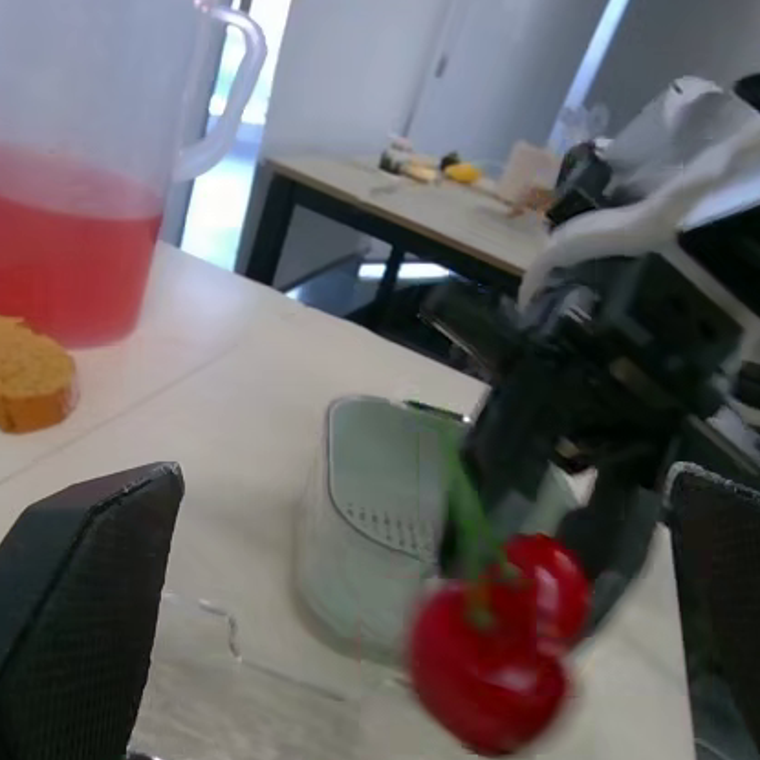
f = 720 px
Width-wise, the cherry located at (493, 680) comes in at 2.7 cm.
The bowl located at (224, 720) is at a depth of 30.2 cm.
